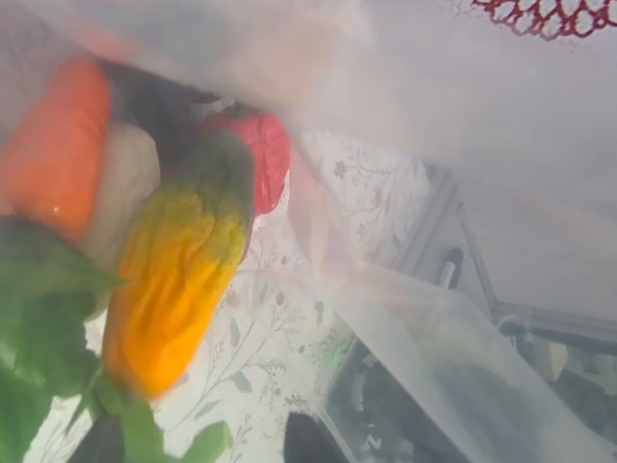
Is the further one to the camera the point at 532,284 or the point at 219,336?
the point at 532,284

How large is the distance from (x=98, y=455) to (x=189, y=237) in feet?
0.319

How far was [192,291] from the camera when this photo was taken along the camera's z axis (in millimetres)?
153

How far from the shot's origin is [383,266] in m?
0.502

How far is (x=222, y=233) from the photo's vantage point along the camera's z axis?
168mm

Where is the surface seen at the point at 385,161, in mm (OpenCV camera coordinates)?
(84, -77, 499)

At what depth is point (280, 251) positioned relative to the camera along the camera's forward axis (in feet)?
1.197

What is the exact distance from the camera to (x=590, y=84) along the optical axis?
0.491 metres

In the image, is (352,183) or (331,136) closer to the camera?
(331,136)

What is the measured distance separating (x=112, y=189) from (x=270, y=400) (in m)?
0.264

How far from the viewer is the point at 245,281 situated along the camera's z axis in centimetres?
33.2

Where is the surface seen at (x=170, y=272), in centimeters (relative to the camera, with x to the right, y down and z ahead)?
(-5.5, 1.6, 15.0)

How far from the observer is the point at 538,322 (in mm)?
739

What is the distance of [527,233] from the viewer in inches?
25.76

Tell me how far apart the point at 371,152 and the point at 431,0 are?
0.574 ft

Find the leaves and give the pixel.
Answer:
[2, 326]

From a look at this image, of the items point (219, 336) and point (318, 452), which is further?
point (219, 336)

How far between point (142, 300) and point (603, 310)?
722 mm
